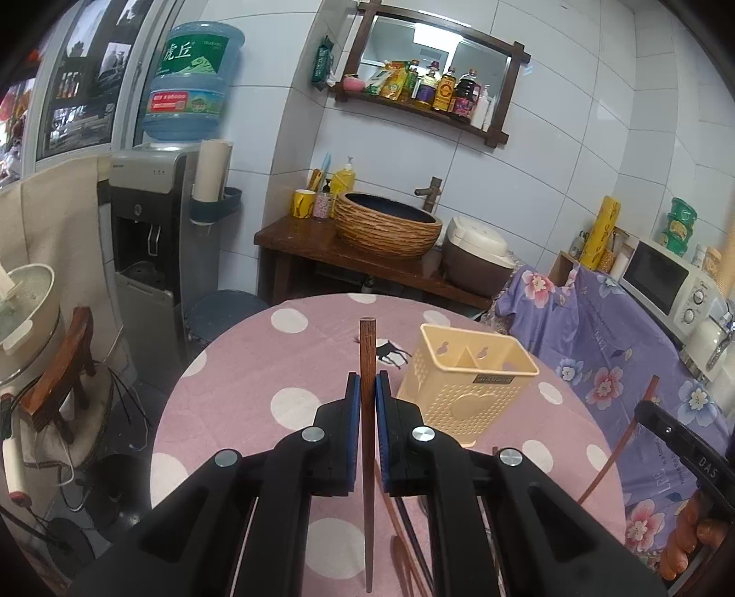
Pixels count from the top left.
Input: Is the spot at pixel 436,267 nearer the camera than the spot at pixel 321,285 is? Reply YES or NO.
Output: YES
Input: Is the spot at pixel 375,148 nearer the camera than the spot at pixel 308,78 is? Reply YES or NO.
Output: NO
Input: Is the spot at pixel 451,160 nearer the camera than the spot at pixel 256,183 is? Reply YES or NO.
Output: NO
Input: how far the spot at pixel 256,183 from the spot at pixel 436,267
Give it in cm.
Output: About 66.7 cm
Input: how far between the spot at pixel 451,160 and the spot at pixel 375,148
Give it in cm.
Output: About 32.7 cm
